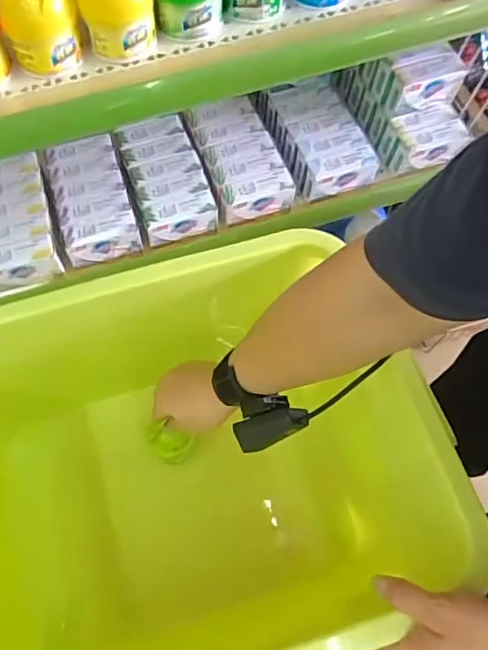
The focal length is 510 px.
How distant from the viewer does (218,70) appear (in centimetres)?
48.8

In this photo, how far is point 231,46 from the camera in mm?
488

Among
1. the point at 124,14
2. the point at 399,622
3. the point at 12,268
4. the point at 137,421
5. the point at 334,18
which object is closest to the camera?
the point at 399,622

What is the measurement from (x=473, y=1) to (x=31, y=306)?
21.36 inches

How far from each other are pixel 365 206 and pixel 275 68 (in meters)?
0.343

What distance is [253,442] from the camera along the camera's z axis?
1.606ft

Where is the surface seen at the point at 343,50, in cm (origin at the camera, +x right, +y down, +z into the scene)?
(9.7, -27.1, 51.3)

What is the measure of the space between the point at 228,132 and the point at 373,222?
31.1 centimetres

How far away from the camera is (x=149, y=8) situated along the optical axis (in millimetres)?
460

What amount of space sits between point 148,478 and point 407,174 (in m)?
0.585

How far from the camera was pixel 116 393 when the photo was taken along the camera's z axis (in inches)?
27.99

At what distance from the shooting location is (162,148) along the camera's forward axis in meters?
0.731

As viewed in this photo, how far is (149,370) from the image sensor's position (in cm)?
68.9

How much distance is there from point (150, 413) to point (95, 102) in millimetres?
423

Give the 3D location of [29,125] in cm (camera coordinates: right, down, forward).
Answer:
(-20.2, -18.7, 46.4)

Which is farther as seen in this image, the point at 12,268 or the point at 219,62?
the point at 12,268

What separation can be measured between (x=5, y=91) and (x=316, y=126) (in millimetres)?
449

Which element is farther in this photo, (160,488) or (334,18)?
(160,488)

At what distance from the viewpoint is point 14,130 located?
0.462 meters

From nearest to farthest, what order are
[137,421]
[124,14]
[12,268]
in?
[124,14] → [12,268] → [137,421]

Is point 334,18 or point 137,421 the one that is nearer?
point 334,18

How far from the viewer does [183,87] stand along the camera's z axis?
1.589 ft

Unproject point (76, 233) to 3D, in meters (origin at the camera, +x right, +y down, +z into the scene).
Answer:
(-0.223, -0.119, 0.656)
